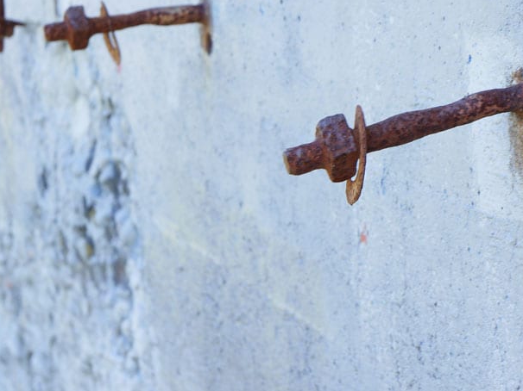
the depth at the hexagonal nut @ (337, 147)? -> 64.5 cm
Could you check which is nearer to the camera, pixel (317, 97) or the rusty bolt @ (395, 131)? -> the rusty bolt @ (395, 131)
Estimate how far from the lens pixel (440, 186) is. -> 75.9 cm
